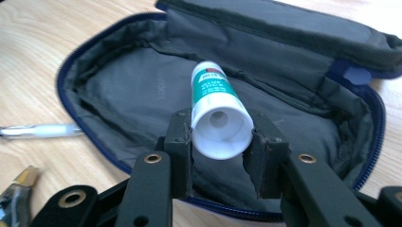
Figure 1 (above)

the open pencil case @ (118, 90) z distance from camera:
17.9 cm.
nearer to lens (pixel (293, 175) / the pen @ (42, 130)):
Pixel (293, 175).
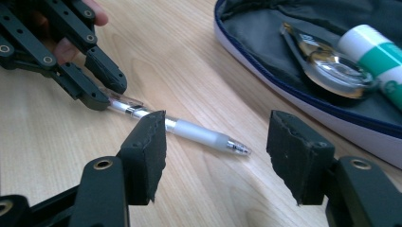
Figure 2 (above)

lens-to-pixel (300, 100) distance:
13.1 cm.
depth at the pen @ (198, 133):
14.3 cm.
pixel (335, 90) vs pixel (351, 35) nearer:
Pixel (335, 90).
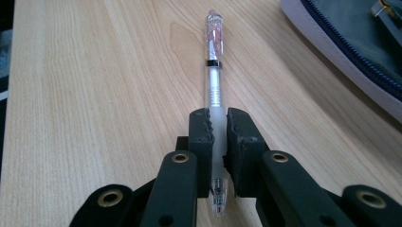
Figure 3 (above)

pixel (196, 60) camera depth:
14.7 cm.
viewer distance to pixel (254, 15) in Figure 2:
22.1 cm.
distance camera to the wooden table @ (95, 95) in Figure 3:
13.4 cm.
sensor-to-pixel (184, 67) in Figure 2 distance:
19.6 cm.
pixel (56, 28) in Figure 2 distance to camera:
16.6 cm.
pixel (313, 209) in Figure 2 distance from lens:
11.5 cm.
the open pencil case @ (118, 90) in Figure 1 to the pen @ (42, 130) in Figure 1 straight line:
7.3 cm.
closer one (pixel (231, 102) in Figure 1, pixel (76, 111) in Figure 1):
Pixel (231, 102) in Figure 1.
